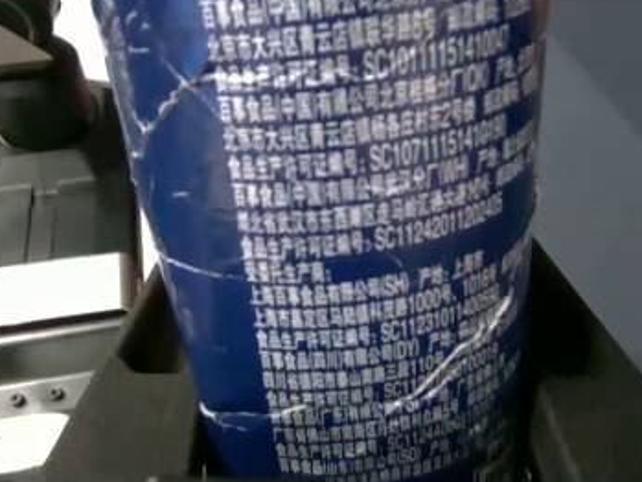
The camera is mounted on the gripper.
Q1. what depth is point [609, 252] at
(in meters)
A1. 0.281 meters

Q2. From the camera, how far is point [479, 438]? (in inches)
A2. 3.1 inches

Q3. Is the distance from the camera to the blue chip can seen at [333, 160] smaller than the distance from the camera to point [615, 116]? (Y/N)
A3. Y

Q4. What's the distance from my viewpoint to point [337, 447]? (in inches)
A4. 2.9 inches

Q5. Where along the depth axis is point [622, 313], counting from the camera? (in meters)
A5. 0.262 meters

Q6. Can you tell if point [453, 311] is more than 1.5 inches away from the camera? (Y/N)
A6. Y

